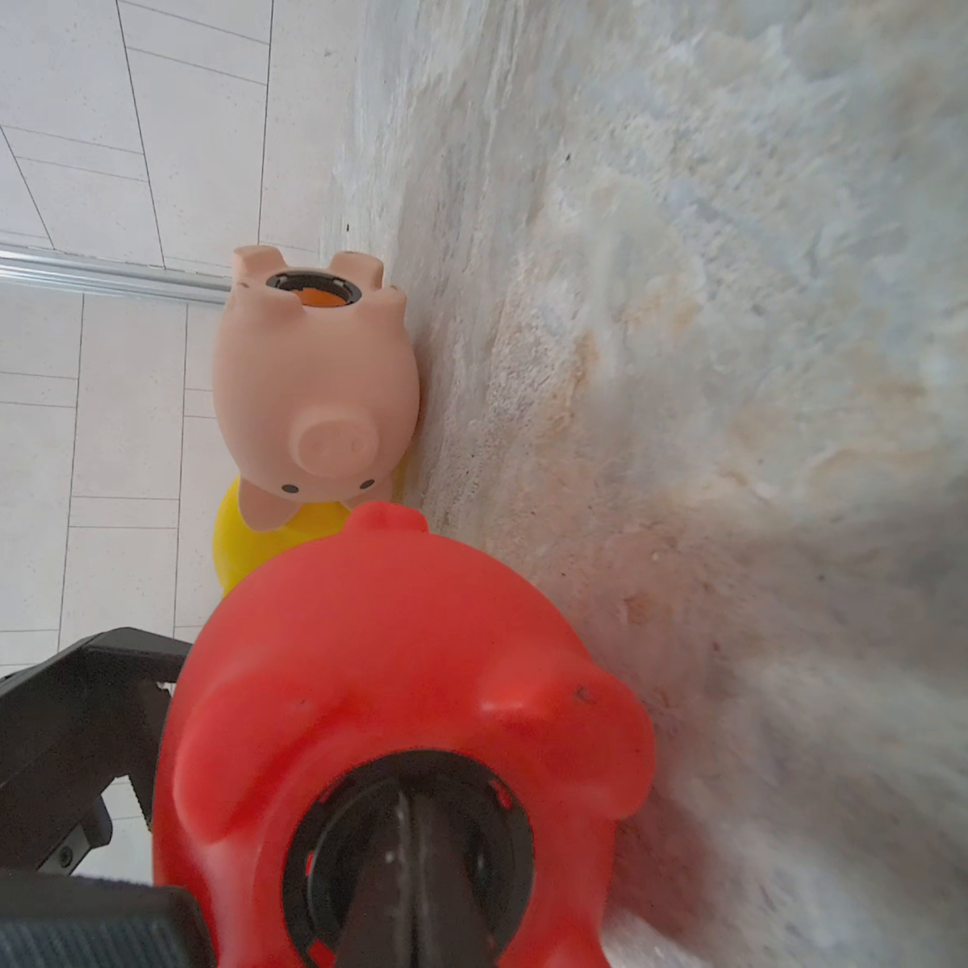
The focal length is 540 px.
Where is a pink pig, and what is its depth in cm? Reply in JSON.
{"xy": [314, 351], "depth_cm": 23.2}
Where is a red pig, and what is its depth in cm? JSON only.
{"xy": [383, 643], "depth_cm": 8.7}
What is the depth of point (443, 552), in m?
0.106
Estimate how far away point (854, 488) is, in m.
0.081
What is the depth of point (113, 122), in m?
0.558
